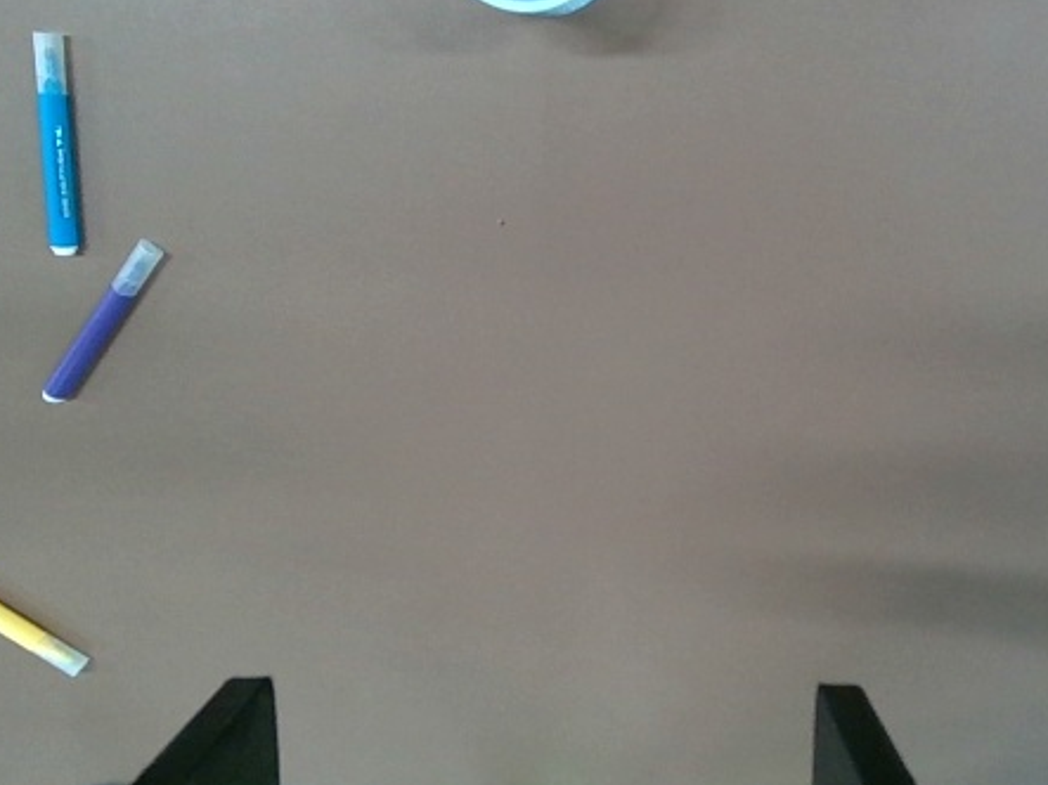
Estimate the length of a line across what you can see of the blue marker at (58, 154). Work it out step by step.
Actual size ≈ 13.4 cm
Endpoints: (50, 30), (66, 255)
Size in the image = √((66 − 50)² + (255 − 30)²) = 226 px
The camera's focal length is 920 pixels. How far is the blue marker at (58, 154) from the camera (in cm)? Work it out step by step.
Distance from the camera = focal length × actual size / size in the image = 920 × 13.4 / 226 = 54.5 cm
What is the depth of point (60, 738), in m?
0.697
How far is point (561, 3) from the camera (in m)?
0.436
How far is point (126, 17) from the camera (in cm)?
53.7
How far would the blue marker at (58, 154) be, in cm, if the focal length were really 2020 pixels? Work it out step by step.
Distance from the camera = focal length × actual size / size in the image = 2020 × 13.4 / 226 = 119.8 cm
